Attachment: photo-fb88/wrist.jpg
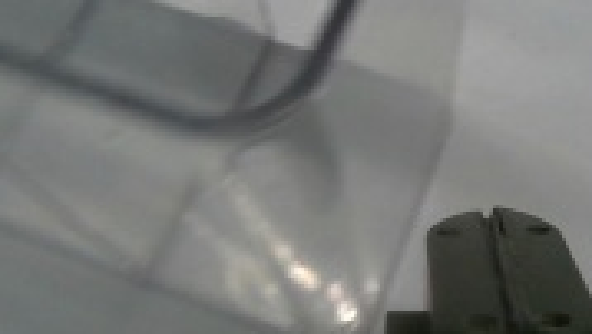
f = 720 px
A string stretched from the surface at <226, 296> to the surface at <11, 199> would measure 50 mm.
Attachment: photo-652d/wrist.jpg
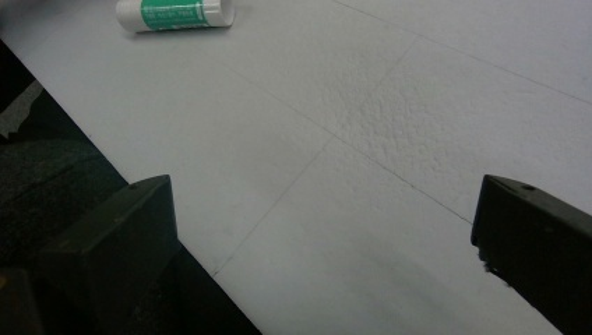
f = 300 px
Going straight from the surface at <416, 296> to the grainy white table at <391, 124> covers 95 mm.
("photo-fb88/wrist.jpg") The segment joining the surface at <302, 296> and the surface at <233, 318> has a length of 14 mm.
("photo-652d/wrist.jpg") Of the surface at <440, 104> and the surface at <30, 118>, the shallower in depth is the surface at <440, 104>.
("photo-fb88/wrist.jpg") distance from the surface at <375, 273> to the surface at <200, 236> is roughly 36 mm
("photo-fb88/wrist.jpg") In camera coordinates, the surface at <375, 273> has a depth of 138 mm.
